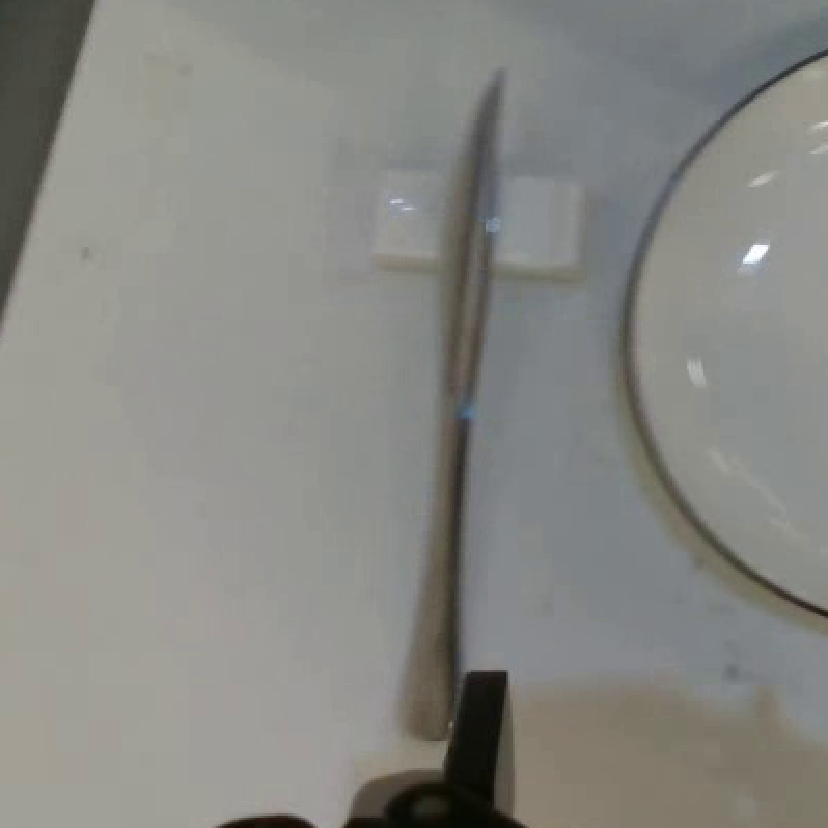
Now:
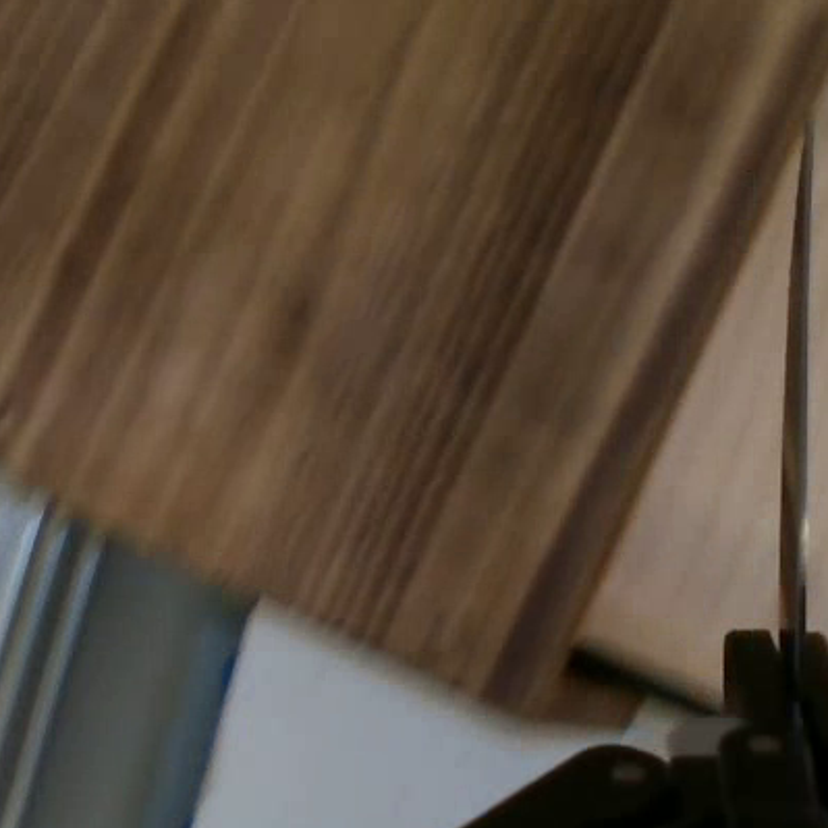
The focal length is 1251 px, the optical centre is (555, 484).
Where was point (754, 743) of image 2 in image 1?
on the gripper
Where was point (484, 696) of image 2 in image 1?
out of view
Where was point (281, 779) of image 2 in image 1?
out of view
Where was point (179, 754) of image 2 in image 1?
out of view
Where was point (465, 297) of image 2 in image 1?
out of view
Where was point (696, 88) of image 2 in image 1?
out of view
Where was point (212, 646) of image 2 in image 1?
out of view
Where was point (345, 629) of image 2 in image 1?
out of view
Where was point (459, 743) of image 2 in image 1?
out of view
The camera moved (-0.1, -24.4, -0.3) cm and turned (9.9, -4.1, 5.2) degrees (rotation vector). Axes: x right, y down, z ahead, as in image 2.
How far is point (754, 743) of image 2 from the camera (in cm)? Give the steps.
In image 1: it moves with the camera, so can't triangulate
Depth: about 13.7 cm
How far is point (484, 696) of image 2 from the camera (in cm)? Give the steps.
In image 1: out of view, so can't triangulate
Depth: about 36.0 cm
